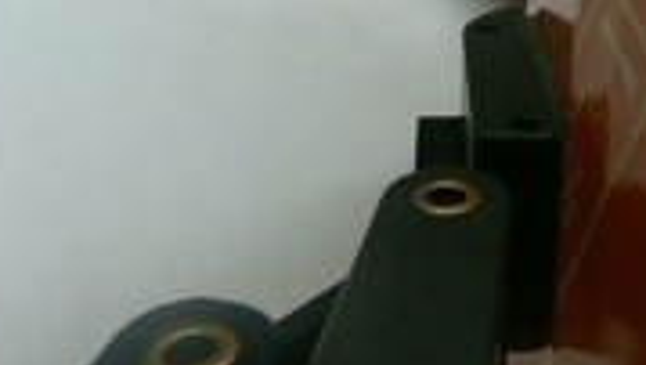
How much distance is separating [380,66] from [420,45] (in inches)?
0.69

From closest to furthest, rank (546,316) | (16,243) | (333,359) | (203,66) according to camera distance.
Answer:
(333,359) < (546,316) < (16,243) < (203,66)

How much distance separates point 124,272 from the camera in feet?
0.657

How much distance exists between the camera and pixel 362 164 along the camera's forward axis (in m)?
0.224

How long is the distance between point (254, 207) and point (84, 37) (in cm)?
7.5

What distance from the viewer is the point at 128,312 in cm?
19.5

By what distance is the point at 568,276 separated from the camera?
0.087 metres

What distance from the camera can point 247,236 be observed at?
208 mm

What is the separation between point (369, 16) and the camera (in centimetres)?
25.8

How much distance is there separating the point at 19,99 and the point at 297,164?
0.245 ft

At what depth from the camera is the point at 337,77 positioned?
0.241 meters

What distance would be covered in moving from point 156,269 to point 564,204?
13.2 centimetres

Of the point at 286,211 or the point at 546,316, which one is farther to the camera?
the point at 286,211

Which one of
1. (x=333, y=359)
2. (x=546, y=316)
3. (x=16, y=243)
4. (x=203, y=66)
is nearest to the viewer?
(x=333, y=359)

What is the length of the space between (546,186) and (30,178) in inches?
6.17

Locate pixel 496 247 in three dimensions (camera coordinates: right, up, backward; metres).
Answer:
(0.016, -0.006, -0.071)

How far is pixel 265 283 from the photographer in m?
0.201

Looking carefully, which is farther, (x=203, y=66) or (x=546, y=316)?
(x=203, y=66)

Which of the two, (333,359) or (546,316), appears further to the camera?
(546,316)

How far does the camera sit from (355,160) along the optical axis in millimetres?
224

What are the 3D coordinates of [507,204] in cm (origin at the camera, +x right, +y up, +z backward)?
(1.8, -0.2, -7.6)

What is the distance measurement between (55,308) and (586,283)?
143 mm

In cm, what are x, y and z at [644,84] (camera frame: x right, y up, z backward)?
(2.9, 0.9, -6.7)
